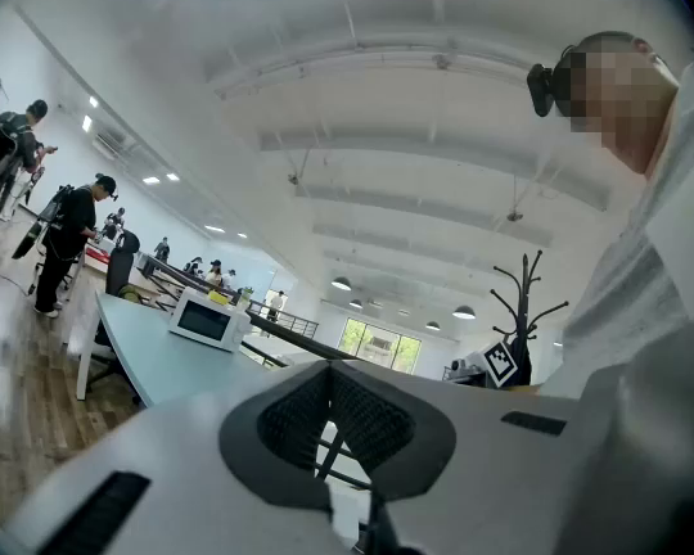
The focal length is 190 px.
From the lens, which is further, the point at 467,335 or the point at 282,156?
the point at 467,335

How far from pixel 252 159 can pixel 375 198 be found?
7.894ft

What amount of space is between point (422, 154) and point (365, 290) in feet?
17.42

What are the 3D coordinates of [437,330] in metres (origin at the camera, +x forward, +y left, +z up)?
(6.803, -3.329, -1.956)

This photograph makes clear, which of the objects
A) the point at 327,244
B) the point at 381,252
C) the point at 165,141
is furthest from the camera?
the point at 327,244

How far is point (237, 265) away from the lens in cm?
589.4

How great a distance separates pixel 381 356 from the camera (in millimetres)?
6540

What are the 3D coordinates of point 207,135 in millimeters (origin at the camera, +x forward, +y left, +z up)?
(1855, 1854, 1942)

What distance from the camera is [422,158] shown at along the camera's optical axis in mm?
2234

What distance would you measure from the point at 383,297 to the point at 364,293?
0.72m

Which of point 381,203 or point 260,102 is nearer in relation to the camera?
point 260,102

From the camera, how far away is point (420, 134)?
2076mm

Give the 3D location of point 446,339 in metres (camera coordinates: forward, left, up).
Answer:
(6.699, -3.663, -2.286)

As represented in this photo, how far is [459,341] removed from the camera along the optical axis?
664.6cm

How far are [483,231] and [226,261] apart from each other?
731.1cm

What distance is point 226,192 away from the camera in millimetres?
2543

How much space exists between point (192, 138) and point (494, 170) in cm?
387.6

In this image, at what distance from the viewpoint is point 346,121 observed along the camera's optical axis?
7.094 ft

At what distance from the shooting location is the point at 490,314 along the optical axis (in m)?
5.31

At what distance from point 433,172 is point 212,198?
337.6cm

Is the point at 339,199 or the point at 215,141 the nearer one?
the point at 215,141

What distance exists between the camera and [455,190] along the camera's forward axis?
286.4cm

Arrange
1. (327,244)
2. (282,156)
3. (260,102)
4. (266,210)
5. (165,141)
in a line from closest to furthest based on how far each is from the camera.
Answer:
1. (165,141)
2. (260,102)
3. (282,156)
4. (266,210)
5. (327,244)
